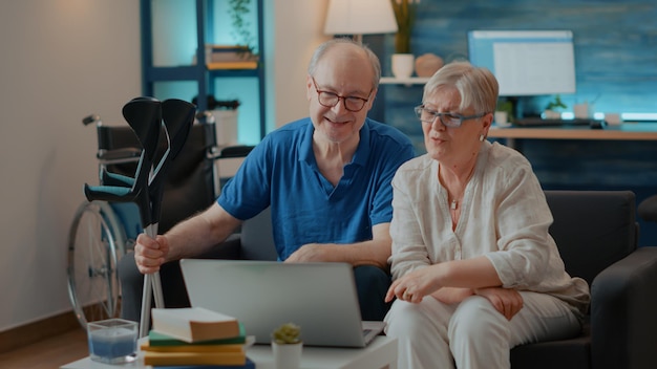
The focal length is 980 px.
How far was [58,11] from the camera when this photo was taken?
14.3ft

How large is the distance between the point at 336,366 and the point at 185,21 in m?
3.85

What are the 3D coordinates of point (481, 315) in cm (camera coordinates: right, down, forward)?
(34, 29, 218)

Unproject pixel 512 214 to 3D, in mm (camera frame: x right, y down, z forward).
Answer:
(434, 70, 2303)

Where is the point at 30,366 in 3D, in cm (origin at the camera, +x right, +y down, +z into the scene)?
(-116, 71, 382)

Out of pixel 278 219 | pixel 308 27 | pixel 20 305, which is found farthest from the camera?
pixel 308 27

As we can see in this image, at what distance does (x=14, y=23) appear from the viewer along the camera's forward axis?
4074 mm

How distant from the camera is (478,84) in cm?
236

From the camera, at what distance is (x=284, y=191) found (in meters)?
2.69

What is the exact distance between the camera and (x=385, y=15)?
218 inches

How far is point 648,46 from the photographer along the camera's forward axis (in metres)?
5.35

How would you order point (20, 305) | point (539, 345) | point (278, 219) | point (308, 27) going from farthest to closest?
point (308, 27), point (20, 305), point (278, 219), point (539, 345)

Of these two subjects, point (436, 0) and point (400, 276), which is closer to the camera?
point (400, 276)

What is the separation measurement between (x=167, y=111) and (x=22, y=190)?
2.05 metres

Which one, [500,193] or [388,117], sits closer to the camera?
[500,193]

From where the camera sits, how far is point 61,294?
14.4 feet

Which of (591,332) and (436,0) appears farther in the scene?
(436,0)

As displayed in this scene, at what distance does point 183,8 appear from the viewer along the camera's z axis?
209 inches

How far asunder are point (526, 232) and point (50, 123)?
2.65m

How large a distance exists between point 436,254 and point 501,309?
0.24m

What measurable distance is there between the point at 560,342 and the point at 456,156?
50 centimetres

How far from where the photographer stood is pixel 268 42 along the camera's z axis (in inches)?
206

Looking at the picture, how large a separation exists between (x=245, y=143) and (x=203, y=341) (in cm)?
380
